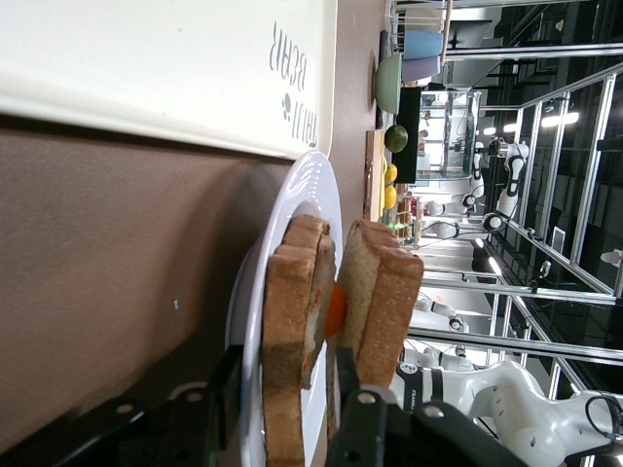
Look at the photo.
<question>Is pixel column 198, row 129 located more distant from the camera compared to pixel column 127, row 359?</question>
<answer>yes</answer>
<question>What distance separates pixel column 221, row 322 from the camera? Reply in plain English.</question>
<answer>19.1 cm from the camera.</answer>
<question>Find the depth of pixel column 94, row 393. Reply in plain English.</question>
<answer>Looks like 11.2 cm.</answer>
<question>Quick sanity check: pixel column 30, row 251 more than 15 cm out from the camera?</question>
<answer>no</answer>
